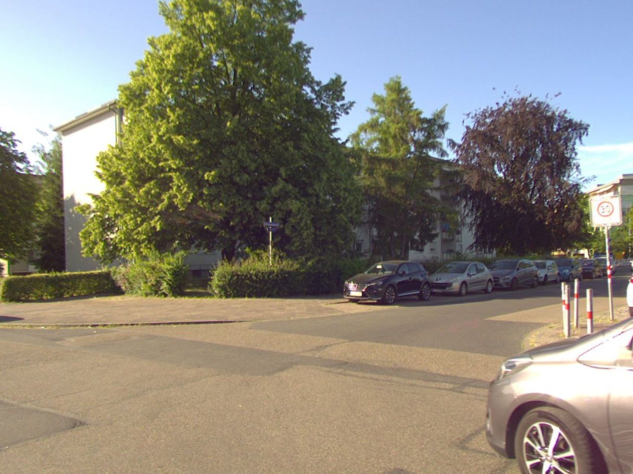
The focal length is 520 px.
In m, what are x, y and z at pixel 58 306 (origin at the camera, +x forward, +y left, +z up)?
(19.36, 9.61, -2.54)

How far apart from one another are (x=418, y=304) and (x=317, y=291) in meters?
4.87

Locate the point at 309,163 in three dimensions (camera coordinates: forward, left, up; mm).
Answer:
(28412, 367, 3833)

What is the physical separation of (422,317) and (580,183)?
1925 inches

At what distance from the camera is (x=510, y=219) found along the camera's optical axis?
57.2 m

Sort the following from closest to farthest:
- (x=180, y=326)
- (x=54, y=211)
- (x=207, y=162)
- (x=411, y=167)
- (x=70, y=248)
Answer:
(x=180, y=326) < (x=207, y=162) < (x=411, y=167) < (x=70, y=248) < (x=54, y=211)

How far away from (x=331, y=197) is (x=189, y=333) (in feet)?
44.8

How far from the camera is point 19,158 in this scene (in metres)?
33.5

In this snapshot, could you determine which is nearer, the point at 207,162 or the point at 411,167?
the point at 207,162

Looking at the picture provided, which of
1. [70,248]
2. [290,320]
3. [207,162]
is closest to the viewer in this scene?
[290,320]

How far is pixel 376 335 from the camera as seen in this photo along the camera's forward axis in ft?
34.8

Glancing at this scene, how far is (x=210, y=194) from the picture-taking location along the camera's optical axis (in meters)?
22.9

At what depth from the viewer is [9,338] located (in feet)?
36.4

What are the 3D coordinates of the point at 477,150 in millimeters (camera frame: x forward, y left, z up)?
(62356, -18919, 9870)

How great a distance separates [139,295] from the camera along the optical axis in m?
22.8

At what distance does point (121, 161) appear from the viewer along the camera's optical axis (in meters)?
23.7

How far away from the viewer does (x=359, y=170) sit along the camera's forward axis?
1210 inches

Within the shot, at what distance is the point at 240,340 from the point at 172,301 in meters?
11.0

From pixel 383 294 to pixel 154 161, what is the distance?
468 inches

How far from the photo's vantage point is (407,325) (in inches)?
471

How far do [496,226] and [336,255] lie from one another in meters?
39.3

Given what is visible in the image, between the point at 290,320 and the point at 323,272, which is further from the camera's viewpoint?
the point at 323,272

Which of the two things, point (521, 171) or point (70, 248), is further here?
point (521, 171)
